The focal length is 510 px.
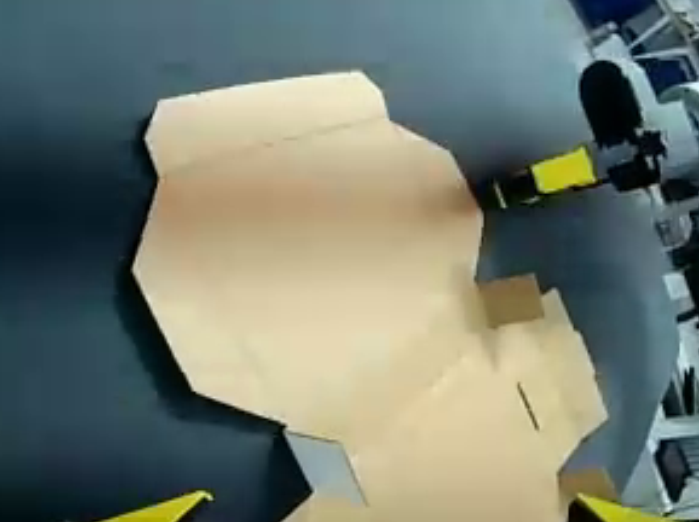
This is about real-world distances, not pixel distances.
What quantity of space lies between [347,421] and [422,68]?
302 mm

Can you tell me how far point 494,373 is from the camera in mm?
357

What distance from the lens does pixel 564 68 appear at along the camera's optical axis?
65.9cm

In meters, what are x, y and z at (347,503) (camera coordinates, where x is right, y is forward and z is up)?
(-0.003, 0.251, -0.129)

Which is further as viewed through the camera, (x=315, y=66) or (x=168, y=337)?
(x=315, y=66)

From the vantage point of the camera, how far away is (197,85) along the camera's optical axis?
274mm

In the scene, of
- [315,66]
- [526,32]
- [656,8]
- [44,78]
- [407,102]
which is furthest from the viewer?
[656,8]

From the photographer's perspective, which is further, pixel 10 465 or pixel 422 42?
pixel 422 42

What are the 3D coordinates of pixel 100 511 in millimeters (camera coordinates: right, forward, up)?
(-108, 178, -101)

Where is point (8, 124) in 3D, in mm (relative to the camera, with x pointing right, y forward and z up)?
(-164, 201, 70)

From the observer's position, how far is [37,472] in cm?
16.8

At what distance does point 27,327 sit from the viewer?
0.185 m

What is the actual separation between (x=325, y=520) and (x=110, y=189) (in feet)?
0.650

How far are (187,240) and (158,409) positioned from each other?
82mm

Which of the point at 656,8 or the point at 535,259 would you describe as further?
the point at 656,8

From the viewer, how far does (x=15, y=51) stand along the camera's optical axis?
209 mm

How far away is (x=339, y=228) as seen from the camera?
1.003ft

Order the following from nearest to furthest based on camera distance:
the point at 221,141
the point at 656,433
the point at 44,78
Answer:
the point at 44,78, the point at 221,141, the point at 656,433

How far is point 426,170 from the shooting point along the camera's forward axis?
1.230ft

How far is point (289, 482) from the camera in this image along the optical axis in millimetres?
237

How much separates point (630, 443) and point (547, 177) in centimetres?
34.0

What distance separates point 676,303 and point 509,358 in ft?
3.928

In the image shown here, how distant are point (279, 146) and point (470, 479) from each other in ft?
0.807
